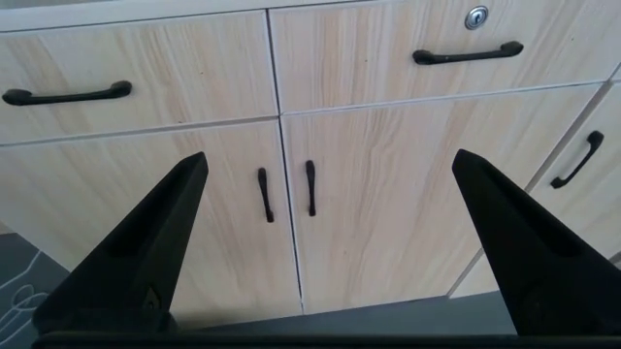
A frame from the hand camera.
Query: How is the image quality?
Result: The picture is a bit soft and low in resolution, but the main shapes are clear.
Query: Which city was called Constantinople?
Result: Istanbul
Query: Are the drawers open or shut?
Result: They are shut.
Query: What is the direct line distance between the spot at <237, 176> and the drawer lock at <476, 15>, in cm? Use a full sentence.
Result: Taking depth into account, the spot at <237, 176> and the drawer lock at <476, 15> are 40.1 cm apart.
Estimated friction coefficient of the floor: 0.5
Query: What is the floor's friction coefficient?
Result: The floor's friction coefficient is estimated at 0.5.
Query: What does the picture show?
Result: A gripper's two black fingers are in front of light wood-grain cabinets with black handles, above a grey floor.
